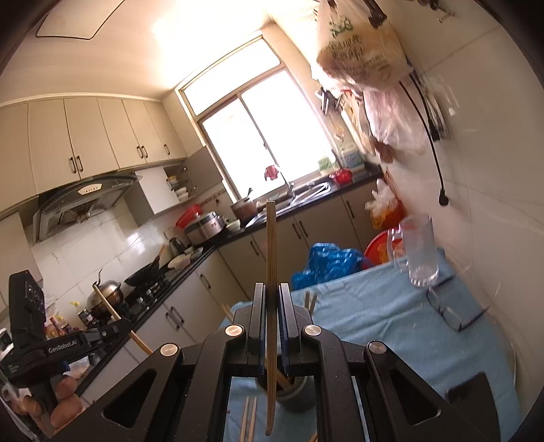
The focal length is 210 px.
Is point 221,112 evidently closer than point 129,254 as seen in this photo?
No

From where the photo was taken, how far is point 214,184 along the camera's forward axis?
2.128m

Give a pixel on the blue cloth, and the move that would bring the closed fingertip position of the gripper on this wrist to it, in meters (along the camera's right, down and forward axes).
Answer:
(374,323), offset (0.224, 0.151, 0.245)

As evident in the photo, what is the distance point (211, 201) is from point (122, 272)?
3.941ft

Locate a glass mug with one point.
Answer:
[416, 252]

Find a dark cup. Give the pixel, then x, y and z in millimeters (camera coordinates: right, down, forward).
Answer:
[292,394], at (36, 234, 240)

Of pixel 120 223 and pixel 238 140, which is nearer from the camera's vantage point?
pixel 120 223

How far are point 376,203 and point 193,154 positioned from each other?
1856 millimetres

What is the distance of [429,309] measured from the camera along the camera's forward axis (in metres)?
0.312

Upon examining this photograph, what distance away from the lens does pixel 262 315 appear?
0.093 meters

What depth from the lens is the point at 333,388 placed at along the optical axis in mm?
47

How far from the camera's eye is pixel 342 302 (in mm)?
496

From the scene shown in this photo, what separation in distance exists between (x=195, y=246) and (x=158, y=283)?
1.779 ft

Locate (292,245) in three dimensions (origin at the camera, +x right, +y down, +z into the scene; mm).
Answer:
(182, 82, 1578)

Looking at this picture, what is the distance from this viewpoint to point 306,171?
1.951 metres

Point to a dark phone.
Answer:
(472, 398)

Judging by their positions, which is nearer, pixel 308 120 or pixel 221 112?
pixel 308 120

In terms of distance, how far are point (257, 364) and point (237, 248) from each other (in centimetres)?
166.8

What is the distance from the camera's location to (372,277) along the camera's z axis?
51.8cm

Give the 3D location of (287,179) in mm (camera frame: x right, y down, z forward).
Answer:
(192, -558, 2024)

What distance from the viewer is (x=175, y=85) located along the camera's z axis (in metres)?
1.813
